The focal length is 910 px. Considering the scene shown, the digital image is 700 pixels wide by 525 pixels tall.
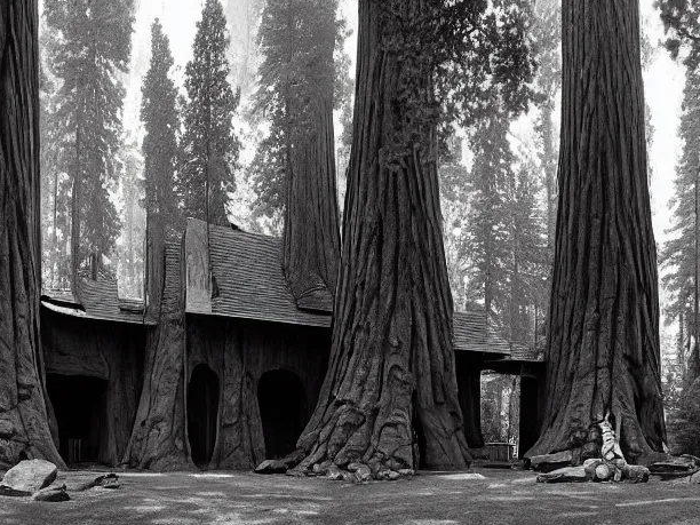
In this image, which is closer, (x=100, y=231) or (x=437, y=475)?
(x=437, y=475)

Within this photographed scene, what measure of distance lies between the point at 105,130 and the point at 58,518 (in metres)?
36.3

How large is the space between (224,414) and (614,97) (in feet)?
30.9

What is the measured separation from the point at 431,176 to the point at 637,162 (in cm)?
383

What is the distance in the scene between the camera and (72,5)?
3792cm

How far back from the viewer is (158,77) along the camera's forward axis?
126ft

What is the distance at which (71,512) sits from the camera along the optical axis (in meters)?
7.28

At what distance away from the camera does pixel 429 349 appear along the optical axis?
1569 centimetres

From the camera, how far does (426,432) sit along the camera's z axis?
15.4 meters

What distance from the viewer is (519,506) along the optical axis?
29.4ft

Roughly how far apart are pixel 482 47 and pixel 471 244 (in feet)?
100

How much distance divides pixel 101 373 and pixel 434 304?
650 centimetres

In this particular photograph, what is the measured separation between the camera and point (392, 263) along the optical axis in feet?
51.5

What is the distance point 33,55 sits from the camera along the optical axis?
39.5 ft

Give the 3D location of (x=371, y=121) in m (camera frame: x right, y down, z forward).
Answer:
(0.37, -2.54, 16.56)

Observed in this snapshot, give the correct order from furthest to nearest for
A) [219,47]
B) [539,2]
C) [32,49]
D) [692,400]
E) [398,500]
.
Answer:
1. [539,2]
2. [219,47]
3. [692,400]
4. [32,49]
5. [398,500]

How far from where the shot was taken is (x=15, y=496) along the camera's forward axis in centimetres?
819

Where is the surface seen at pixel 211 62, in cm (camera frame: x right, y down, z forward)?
(-458, -660, 2970)

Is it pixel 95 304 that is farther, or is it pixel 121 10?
pixel 121 10

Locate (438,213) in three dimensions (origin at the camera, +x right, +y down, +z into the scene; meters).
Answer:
(1.62, -0.91, 16.98)

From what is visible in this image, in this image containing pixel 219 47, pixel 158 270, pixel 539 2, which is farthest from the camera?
pixel 539 2

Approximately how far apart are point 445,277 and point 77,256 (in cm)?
2331

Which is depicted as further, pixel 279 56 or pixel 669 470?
pixel 279 56
